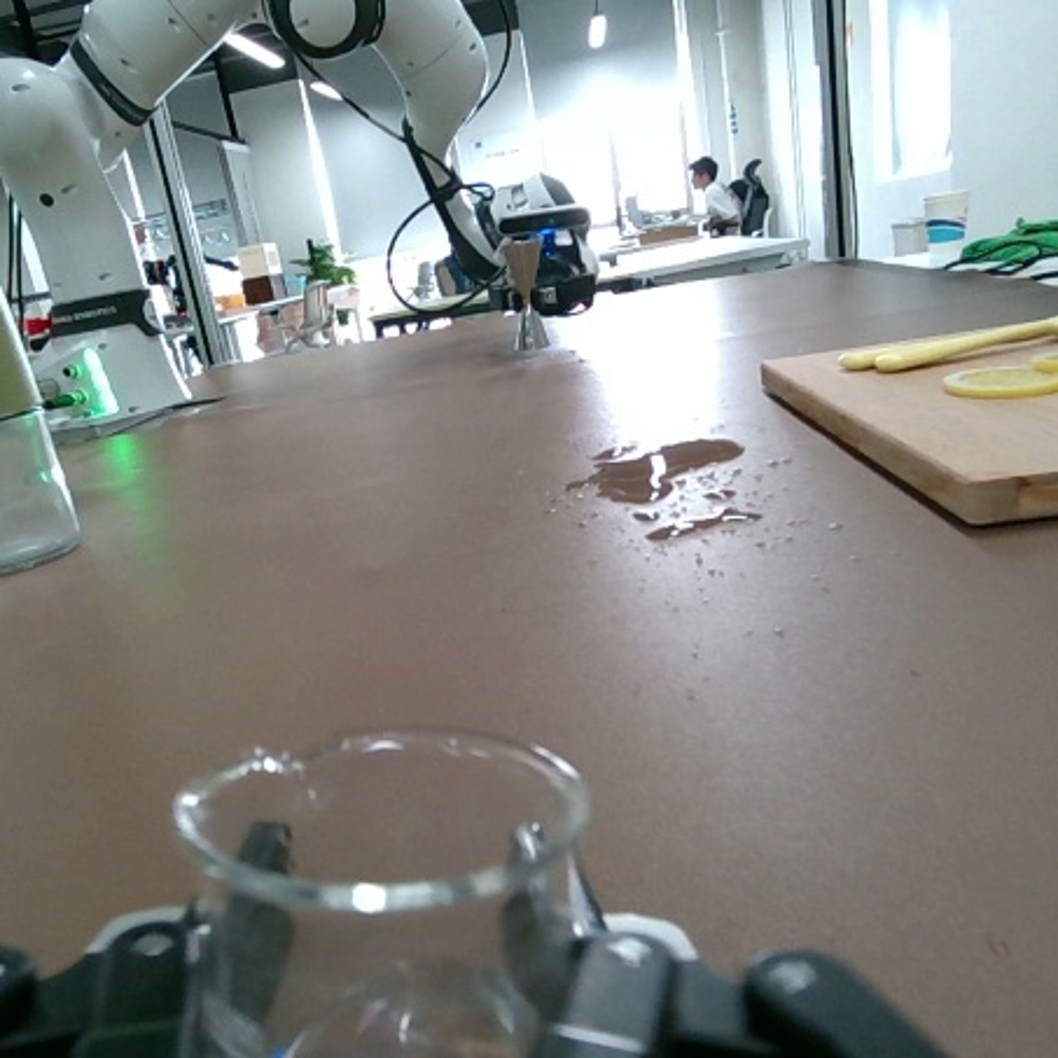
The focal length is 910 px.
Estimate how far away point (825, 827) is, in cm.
18.5
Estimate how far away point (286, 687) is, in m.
0.30
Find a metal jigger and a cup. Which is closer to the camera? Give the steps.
Metal jigger: pixel (521, 255), depth ≈ 94.5 cm
Cup: pixel (393, 916), depth ≈ 13.0 cm
Depths: 13.0 < 94.5
Answer: cup
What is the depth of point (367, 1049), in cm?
12.9
